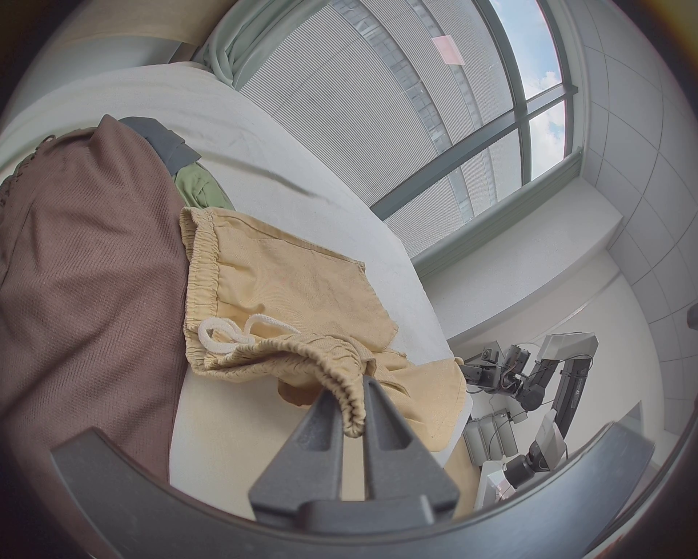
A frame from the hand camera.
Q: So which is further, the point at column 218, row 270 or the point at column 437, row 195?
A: point at column 437, row 195
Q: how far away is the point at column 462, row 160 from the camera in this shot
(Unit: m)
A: 1.16
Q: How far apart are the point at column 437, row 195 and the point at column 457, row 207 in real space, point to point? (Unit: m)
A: 0.29
